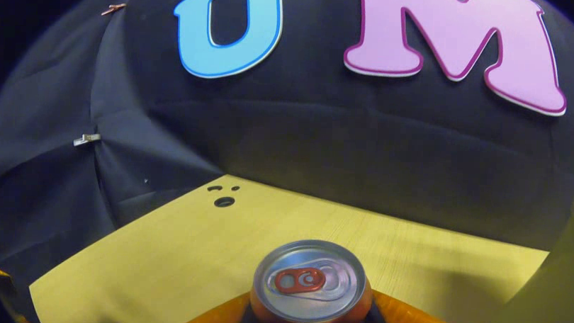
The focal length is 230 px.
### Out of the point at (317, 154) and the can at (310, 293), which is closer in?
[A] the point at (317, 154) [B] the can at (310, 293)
B

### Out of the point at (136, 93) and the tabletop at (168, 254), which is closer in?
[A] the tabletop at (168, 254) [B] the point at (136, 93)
A

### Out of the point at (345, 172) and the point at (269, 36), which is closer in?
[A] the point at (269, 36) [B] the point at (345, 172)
A

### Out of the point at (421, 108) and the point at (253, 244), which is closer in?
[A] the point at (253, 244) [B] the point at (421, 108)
B

